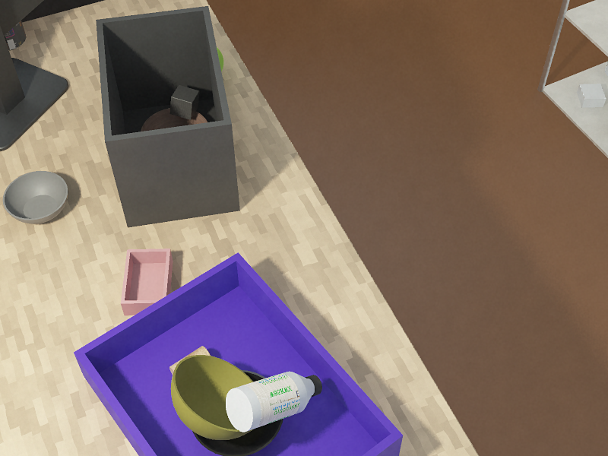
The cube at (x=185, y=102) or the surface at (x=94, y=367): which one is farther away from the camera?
the cube at (x=185, y=102)
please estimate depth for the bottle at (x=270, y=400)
1.20 meters
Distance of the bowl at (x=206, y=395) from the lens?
1.31 meters
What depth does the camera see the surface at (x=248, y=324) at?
1.42 meters
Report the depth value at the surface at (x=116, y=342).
1.34 meters
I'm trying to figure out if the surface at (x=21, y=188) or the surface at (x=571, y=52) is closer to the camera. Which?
the surface at (x=21, y=188)
